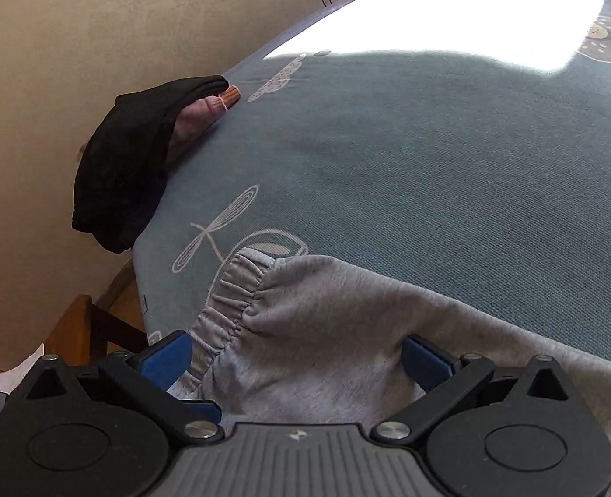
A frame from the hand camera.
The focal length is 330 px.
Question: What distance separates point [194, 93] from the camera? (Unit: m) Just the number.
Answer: 0.432

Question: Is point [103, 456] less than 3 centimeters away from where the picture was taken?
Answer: nope

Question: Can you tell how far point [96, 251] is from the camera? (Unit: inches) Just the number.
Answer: 46.9

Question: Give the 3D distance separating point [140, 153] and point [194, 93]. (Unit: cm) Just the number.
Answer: 12.6

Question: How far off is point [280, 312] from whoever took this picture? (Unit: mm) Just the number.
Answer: 178

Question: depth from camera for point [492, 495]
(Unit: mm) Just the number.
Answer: 35

